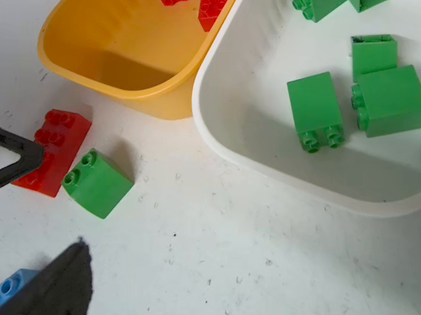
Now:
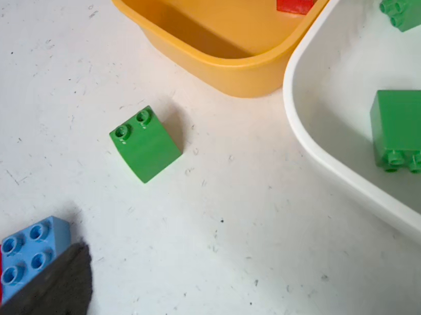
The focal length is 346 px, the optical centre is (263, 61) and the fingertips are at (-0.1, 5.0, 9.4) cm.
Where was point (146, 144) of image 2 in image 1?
[97, 183]
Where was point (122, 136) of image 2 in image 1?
[71, 181]
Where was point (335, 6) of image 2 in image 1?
[234, 17]
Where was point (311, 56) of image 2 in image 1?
[221, 67]
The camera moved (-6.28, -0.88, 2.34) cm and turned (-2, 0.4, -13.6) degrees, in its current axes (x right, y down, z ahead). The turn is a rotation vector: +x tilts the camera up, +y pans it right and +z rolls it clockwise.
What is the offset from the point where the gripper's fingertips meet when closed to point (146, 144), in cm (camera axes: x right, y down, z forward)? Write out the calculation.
Match in image 1: (97, 183)
Lens distortion: small
Without the rotation = (97, 183) rotated by (2, -0.4, 13.6) degrees = (73, 128)
Disparity in x = 73 - 146 = -73 px
Pixels from centre = 73 - 263 = -190 px
Depth = (focal length * move right - pixels from centre * move ahead) / disparity = (346 * (-6.28) - (-190) * 2.34) / (-73) = (-2172.88 - (-444.6)) / (-73) = -1728.28 / (-73) = 23.7 cm
Right of the camera ≈ -8.0 cm
Down from the camera ≈ 5.3 cm
From the fingertips = (right, down, depth) - fingertips = (-8.0, 5.3, 23.7) - (-0.1, 5.0, 9.4) = (-7.9, 0.3, 14.3) cm
Is that point where the fingertips would close? no
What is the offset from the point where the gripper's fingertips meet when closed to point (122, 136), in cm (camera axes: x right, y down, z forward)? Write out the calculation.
Match in image 1: (71, 181)
Lens distortion: small
Without the rotation = (71, 181) rotated by (2, -0.4, 13.6) degrees = (48, 120)
Disparity in x = 48 - 122 = -74 px
Pixels from centre = 48 - 263 = -215 px
Depth = (focal length * move right - pixels from centre * move ahead) / disparity = (346 * (-6.28) - (-215) * 2.34) / (-74) = (-2172.88 - (-503.1)) / (-74) = -1669.78 / (-74) = 22.6 cm
Right of the camera ≈ -9.2 cm
Down from the camera ≈ 4.6 cm
From the fingertips = (right, down, depth) - fingertips = (-9.2, 4.6, 22.6) - (-0.1, 5.0, 9.4) = (-9.1, -0.4, 13.2) cm
Is that point where the fingertips would close? no
